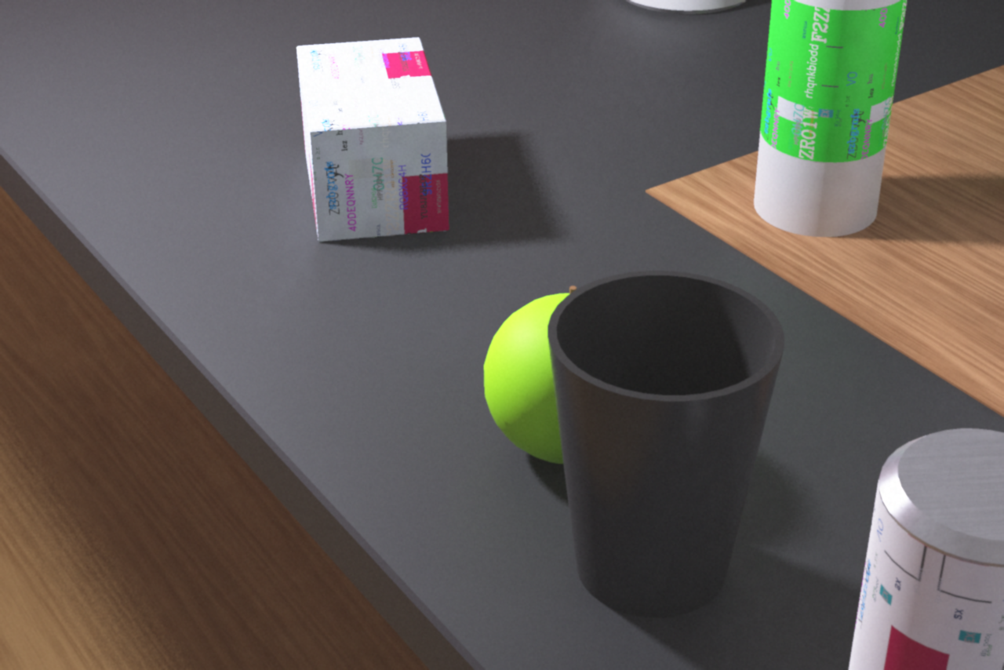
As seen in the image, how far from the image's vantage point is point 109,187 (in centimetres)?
82.0

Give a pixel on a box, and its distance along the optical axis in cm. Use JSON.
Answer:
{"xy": [373, 140], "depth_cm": 74.7}

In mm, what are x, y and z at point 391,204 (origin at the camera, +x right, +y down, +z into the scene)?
(-52, -62, 767)

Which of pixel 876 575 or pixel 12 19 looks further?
pixel 12 19

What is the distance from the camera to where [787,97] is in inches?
29.26

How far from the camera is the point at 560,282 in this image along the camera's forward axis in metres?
0.741

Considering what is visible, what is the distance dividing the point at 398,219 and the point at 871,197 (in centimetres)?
22.7

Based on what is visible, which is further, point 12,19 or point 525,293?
point 12,19

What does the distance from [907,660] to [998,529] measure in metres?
0.046

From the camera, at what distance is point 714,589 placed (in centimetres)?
56.1

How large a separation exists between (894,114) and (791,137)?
156mm

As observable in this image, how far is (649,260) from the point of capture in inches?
29.81

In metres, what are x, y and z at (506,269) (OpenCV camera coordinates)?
(0.002, -0.031, 0.751)

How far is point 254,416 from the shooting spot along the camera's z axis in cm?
65.6

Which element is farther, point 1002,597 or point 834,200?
point 834,200

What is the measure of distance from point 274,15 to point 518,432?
1.608ft

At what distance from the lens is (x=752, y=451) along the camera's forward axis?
52.7cm

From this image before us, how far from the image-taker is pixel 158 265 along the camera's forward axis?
0.756 m
